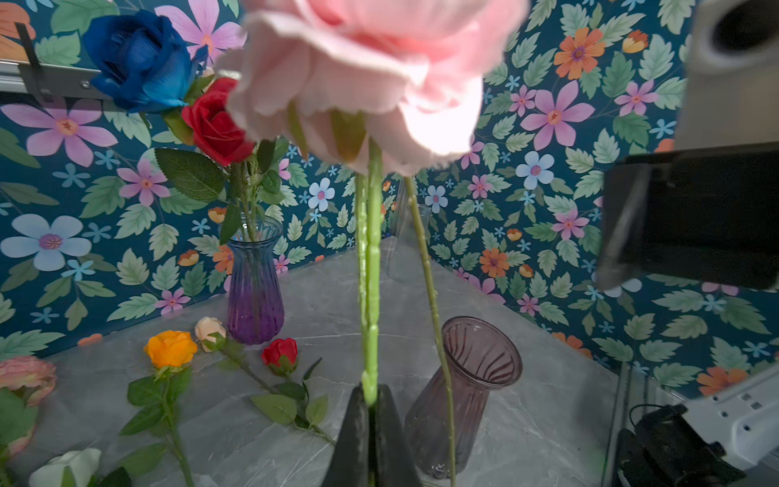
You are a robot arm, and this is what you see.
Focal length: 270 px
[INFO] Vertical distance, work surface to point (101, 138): 32.0 cm
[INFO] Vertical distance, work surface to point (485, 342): 19.5 cm
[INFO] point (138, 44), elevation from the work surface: 44.9 cm
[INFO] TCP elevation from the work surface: 36.4 cm
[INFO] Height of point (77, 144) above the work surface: 31.3 cm
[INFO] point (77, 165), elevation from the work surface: 28.4 cm
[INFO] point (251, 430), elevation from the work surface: 0.0 cm
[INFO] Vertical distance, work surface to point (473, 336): 19.5 cm
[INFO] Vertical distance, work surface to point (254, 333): 3.0 cm
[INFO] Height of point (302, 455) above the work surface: 0.0 cm
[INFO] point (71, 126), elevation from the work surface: 33.7 cm
